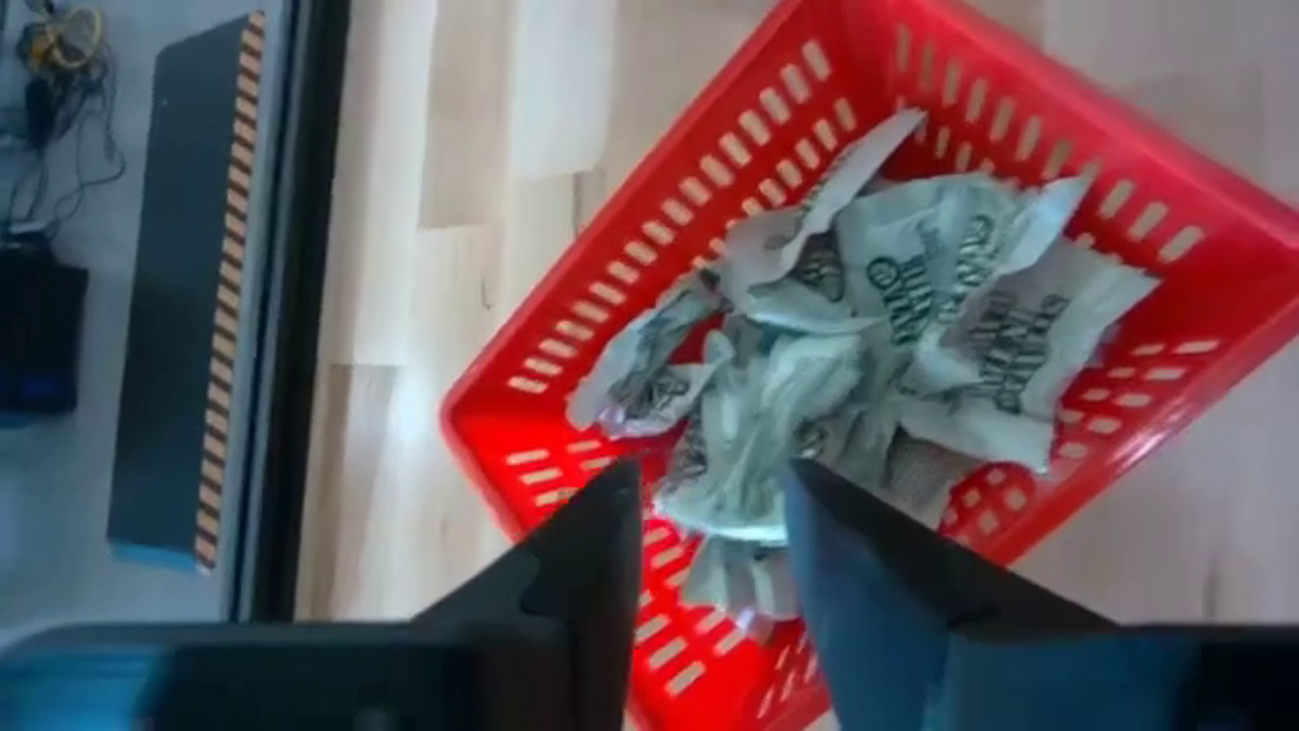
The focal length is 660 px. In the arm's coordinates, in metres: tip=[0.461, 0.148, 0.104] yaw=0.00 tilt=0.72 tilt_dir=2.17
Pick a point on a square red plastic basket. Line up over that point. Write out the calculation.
Square red plastic basket: at (845, 59)
Where the gripper would land: (770, 493)
Error right in the image ≈ 0.021 m
Error up in the image ≈ 0.104 m
Image right, in the arm's axes = (cos(yaw), sin(yaw)) = (cos(0.00), sin(0.00)) = (1.000, 0.000)
Image up, in the arm's axes = (-sin(yaw), cos(yaw)) = (0.000, 1.000)
Move = error right × image right + error up × image up = 0.021 × (1.000, 0.000) + 0.104 × (0.000, 1.000) = (0.021, 0.104) m
Goal = tip + move = (0.461, 0.148) + (0.021, 0.104) = (0.482, 0.252) m
Length of the move = √(0.021² + 0.104²) = 0.106 m
Lined up before the move (within 0.02 m)? 0.106 ≥ 0.02, so no
